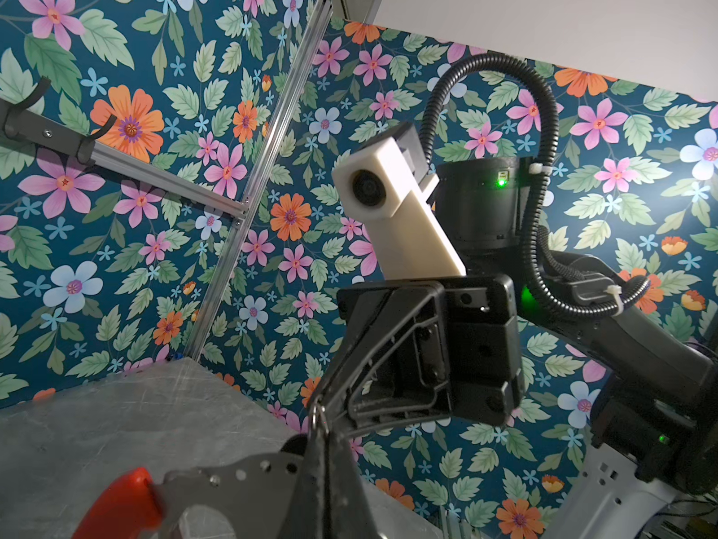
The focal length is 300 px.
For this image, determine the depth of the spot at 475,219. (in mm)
218 mm.
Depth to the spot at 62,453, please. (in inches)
15.3 in.
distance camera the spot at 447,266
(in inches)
7.0 in.
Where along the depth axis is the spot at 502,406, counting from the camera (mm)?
151 mm.
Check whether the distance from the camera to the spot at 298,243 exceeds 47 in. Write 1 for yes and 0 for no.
0
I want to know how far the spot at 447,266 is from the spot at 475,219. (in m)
0.059 m.
